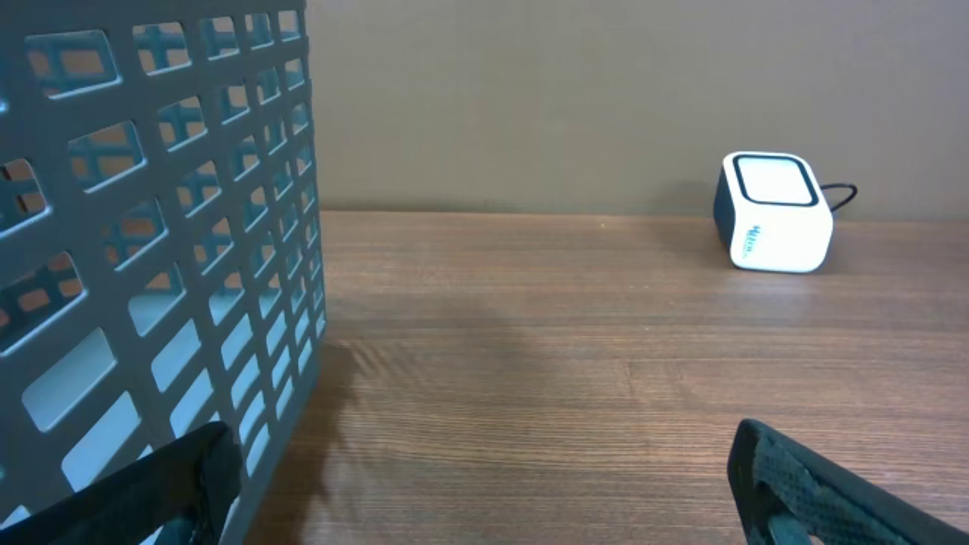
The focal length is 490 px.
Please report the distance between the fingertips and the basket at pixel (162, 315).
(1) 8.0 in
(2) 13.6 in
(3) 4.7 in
(3) 4.7 in
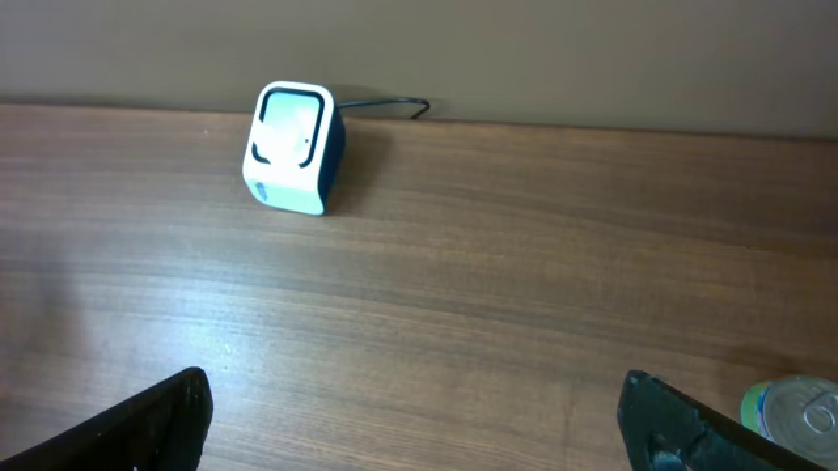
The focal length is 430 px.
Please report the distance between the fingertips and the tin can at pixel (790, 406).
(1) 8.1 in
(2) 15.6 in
(2) 15.6 in
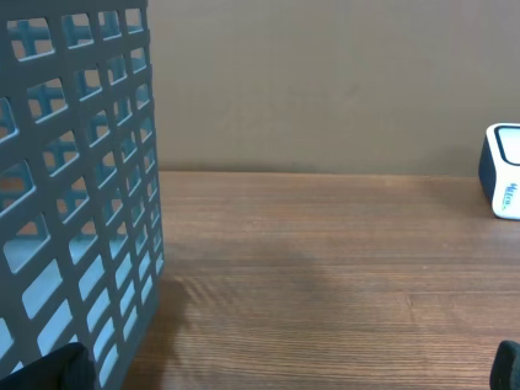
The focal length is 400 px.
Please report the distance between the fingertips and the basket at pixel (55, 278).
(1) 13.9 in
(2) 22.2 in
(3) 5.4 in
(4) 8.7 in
(3) 5.4 in
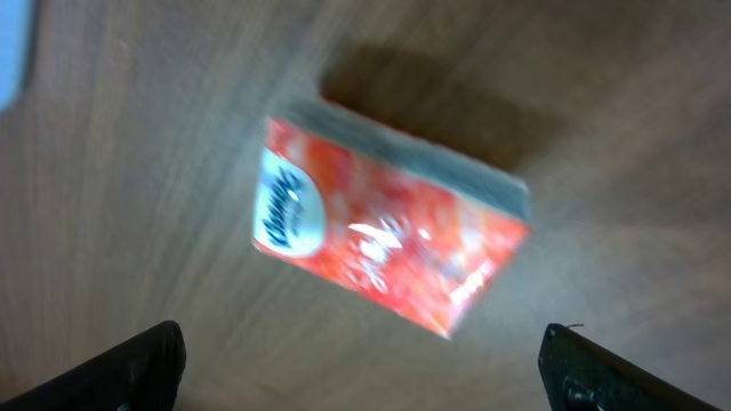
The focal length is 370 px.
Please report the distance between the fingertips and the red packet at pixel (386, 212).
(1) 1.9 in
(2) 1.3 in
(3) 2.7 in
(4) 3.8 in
(2) 1.3 in
